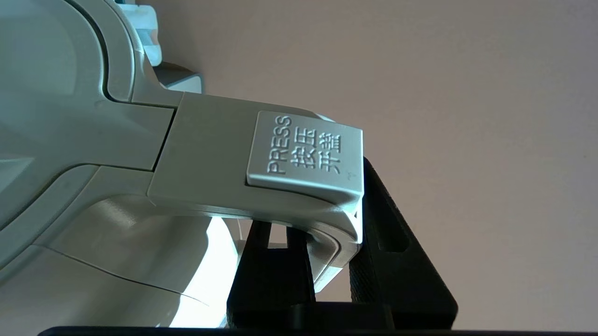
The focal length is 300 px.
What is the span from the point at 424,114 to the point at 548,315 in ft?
1.25

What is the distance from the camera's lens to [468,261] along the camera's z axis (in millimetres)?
447

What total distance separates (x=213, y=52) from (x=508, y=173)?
403 millimetres

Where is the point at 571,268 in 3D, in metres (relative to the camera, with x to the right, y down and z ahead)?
(0.372, 0.134, 0.410)

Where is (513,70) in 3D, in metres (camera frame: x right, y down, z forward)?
(0.228, -0.107, 0.318)

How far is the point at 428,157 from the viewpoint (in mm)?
387

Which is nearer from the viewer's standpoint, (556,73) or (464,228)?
(556,73)

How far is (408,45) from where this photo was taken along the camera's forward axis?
0.33m

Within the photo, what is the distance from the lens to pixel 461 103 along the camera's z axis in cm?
34.6

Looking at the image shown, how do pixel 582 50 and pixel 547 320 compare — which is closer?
pixel 582 50

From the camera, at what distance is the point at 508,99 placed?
33.3 centimetres

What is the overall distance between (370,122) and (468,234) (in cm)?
21.7

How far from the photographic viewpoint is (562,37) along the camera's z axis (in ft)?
0.97

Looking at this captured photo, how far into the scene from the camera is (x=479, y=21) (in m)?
0.30

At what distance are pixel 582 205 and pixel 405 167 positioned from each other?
21.6 centimetres

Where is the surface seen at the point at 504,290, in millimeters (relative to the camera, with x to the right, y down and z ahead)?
(312, 183, 454)

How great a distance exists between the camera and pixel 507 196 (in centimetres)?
38.6

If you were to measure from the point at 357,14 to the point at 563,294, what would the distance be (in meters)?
0.48

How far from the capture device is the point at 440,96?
348mm

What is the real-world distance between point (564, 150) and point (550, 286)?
0.712 feet
